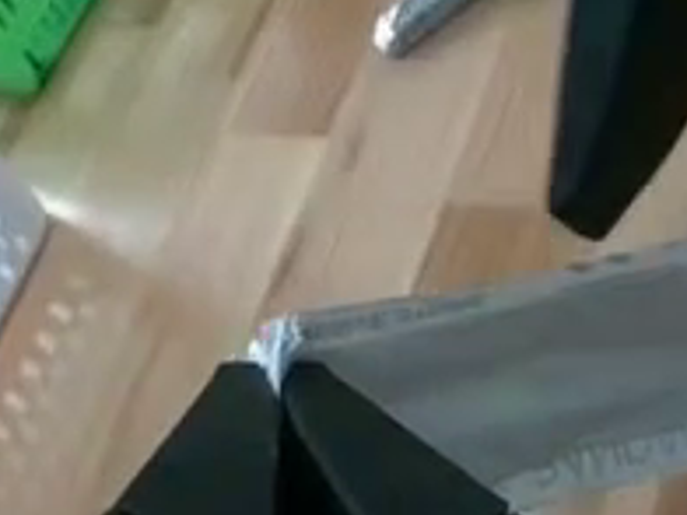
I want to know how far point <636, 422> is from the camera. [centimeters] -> approx. 12.0 cm
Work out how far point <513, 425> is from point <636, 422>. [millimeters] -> approx. 13 mm
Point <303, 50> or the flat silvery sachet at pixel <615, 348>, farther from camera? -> point <303, 50>
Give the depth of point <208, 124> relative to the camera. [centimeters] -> approx. 36.6 cm
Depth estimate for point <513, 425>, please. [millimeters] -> approx. 116 mm
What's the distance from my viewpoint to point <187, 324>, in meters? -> approx. 0.326 m
